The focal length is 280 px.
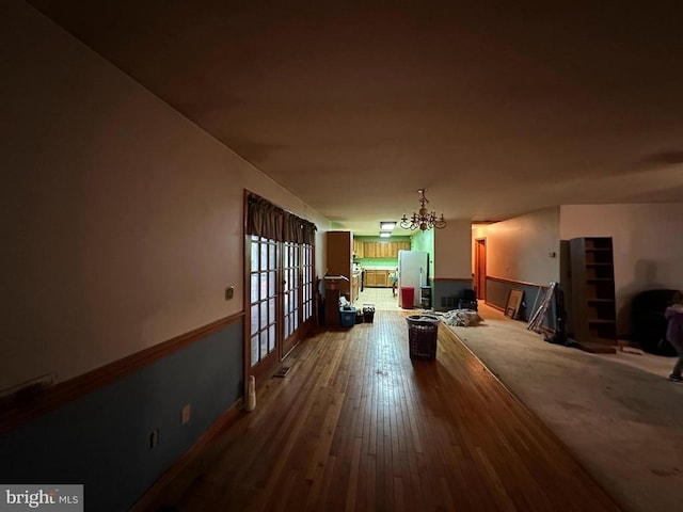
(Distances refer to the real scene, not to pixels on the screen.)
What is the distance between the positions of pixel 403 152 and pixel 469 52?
1231 mm

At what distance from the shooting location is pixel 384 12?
1.06m

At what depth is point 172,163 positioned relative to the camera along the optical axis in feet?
5.92

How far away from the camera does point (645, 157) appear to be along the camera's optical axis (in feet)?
8.57

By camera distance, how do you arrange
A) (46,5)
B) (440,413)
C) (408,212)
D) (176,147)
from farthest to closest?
(408,212)
(440,413)
(176,147)
(46,5)

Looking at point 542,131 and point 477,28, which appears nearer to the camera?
point 477,28

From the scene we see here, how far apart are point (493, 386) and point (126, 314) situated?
3.43 metres

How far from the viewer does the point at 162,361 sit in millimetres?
1739

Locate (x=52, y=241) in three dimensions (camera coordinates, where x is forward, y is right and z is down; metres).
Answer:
(1.13, -1.16, -0.06)

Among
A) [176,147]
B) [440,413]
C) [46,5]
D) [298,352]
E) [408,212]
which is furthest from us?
[408,212]

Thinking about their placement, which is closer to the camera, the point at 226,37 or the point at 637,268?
the point at 226,37

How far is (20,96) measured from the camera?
1030 millimetres

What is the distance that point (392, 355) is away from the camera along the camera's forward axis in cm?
408

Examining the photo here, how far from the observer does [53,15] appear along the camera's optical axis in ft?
3.57

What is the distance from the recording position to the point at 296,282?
15.3 feet

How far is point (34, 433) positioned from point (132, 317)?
1.85 ft

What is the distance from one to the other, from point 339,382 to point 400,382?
690mm

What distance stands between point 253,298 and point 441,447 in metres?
2.21

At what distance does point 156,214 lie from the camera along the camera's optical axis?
1.67 metres

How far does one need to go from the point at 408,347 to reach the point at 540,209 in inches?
154

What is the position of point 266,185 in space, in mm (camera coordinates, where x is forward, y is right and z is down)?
(3344, -892, -841)

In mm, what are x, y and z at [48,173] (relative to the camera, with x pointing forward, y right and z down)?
(1114, -1157, -327)

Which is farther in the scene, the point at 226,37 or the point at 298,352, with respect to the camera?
the point at 298,352
